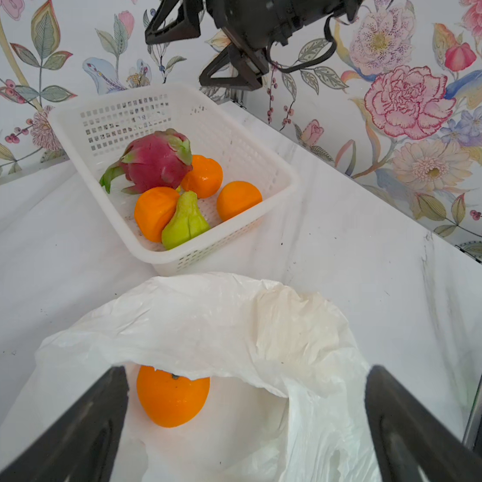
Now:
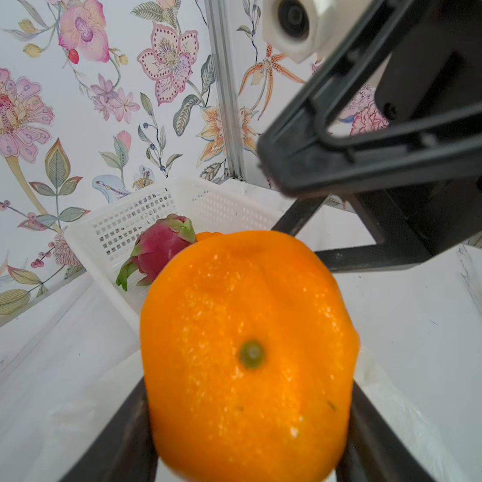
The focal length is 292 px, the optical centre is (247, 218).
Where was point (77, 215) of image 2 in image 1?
[61, 97]
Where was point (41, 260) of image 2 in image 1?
[16, 135]
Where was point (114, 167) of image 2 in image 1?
[110, 52]
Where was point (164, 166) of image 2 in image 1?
[164, 67]
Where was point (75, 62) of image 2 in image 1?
out of view
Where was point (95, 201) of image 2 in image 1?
[84, 86]
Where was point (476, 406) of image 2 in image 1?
[400, 365]
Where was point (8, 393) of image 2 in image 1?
out of view
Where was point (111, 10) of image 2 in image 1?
out of view
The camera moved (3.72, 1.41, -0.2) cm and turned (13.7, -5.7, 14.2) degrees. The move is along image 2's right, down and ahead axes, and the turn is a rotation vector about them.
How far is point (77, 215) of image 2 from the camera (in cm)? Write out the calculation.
Match in image 1: (61, 97)
Lens distortion: small, but non-square pixels can throw off triangulation
Depth by eye: about 60.3 cm
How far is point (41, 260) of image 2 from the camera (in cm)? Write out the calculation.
Match in image 1: (16, 135)
Lens distortion: small, but non-square pixels can throw off triangulation
Depth by eye: about 56.4 cm
